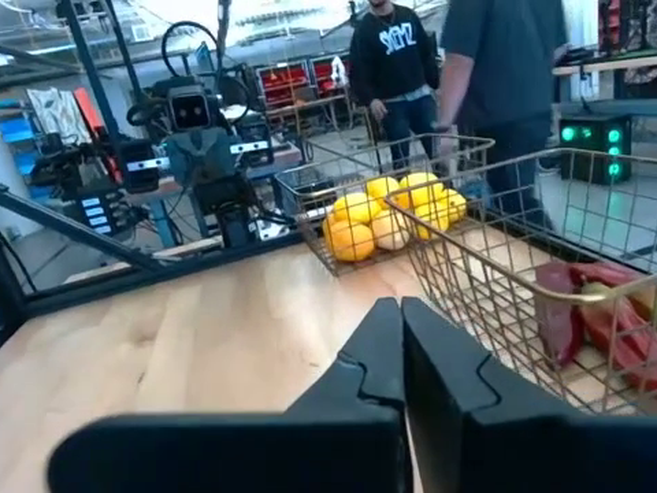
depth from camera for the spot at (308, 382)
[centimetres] 38.0cm
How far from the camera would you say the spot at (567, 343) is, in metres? 0.339m
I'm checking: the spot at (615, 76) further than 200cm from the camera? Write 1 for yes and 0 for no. 1
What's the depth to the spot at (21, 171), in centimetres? 361.2cm
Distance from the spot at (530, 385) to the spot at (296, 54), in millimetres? 4239mm
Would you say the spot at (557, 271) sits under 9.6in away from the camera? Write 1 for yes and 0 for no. 0
